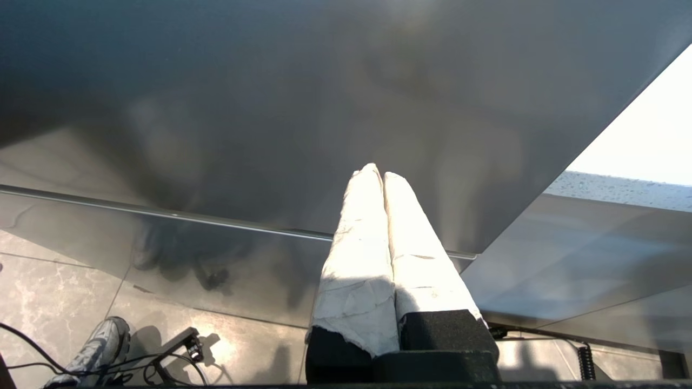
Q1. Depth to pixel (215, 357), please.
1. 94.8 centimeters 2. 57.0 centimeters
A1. 1

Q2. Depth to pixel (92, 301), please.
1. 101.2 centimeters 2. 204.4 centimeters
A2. 1

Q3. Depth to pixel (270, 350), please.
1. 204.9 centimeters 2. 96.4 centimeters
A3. 2

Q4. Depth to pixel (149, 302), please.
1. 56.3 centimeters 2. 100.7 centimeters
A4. 2

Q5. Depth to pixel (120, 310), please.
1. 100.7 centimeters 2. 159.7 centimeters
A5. 1

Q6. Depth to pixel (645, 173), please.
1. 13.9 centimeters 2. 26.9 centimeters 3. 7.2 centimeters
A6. 2

